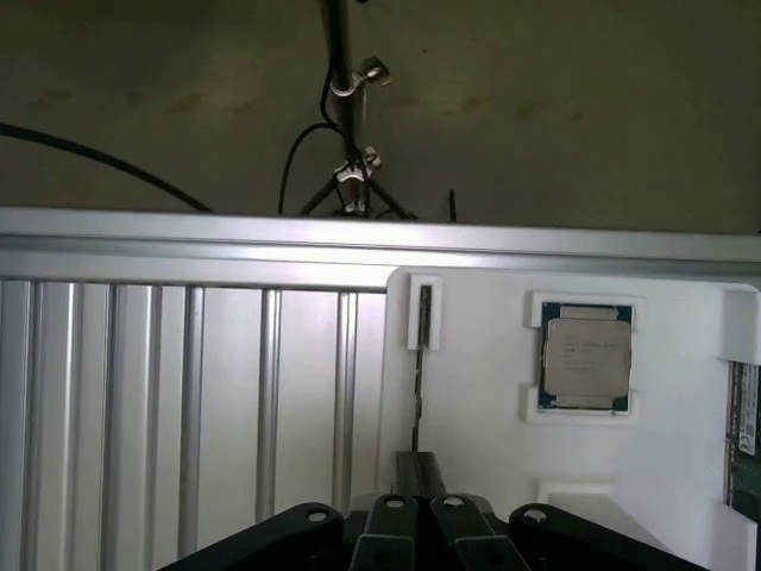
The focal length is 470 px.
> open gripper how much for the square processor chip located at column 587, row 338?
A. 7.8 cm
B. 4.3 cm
B
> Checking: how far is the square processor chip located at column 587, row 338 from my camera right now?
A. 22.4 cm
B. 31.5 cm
A
